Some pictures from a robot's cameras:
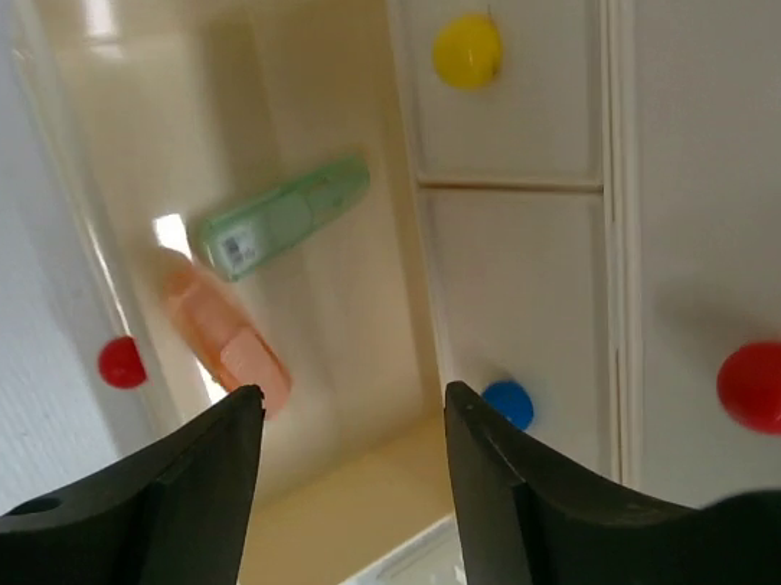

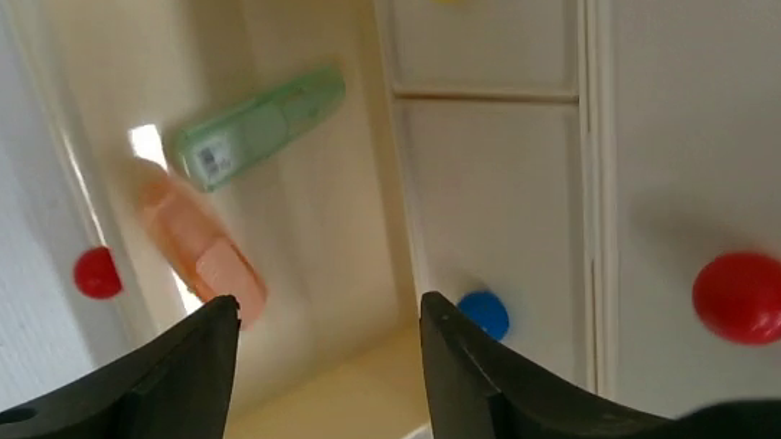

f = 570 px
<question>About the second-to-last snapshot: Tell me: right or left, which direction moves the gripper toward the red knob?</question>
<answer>right</answer>
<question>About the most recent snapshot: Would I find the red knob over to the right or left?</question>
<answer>right</answer>
